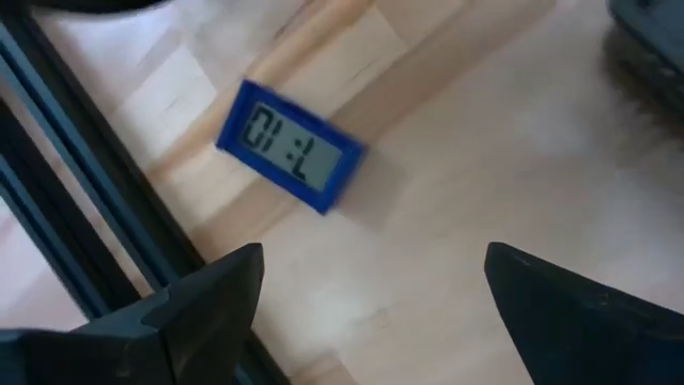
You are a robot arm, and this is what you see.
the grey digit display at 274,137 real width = 0.8in
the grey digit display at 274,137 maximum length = 1.7in
